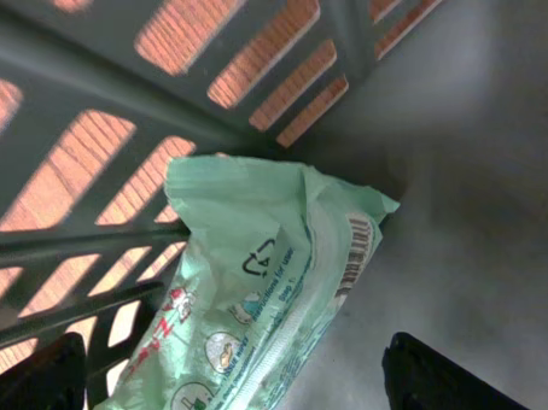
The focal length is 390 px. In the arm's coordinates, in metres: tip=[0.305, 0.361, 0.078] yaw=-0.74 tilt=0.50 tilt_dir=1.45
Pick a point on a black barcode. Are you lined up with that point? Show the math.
Black barcode: pixel (359, 253)
Going straight down, the gripper lands at: (238, 344)
Offset right in the picture ~ 0.030 m
Offset up in the picture ~ 0.022 m
Picture right, in the arm's axes = (cos(yaw), sin(yaw)) = (cos(-0.74), sin(-0.74)) = (0.738, -0.674)
Picture up, in the arm's axes = (-sin(yaw), cos(yaw)) = (0.674, 0.738)
Move = offset right * picture right + offset up * picture up = 0.030 * (0.738, -0.674) + 0.022 * (0.674, 0.738) = (0.037, -0.004) m
Goal = tip + move = (0.305, 0.361) + (0.037, -0.004) = (0.342, 0.357) m
Length of the move = sqrt(0.037**2 + (-0.004)**2) = 0.037 m
Lined up (within 0.02 m)? 0.037 >= 0.02, so no
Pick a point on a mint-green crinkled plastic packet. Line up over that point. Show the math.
Mint-green crinkled plastic packet: pixel (281, 222)
Going straight down, the gripper lands at: (238, 344)
Offset right in the picture ~ 0.012 m
Offset up in the picture ~ 0.033 m
Picture right, in the arm's axes = (cos(yaw), sin(yaw)) = (cos(-0.74), sin(-0.74)) = (0.738, -0.674)
Picture up, in the arm's axes = (-sin(yaw), cos(yaw)) = (0.674, 0.738)
Move = offset right * picture right + offset up * picture up = 0.012 * (0.738, -0.674) + 0.033 * (0.674, 0.738) = (0.031, 0.016) m
Goal = tip + move = (0.305, 0.361) + (0.031, 0.016) = (0.336, 0.377) m
Length of the move = sqrt(0.031**2 + 0.016**2) = 0.035 m
Lined up already (within 0.02 m)? 0.035 >= 0.02, so no
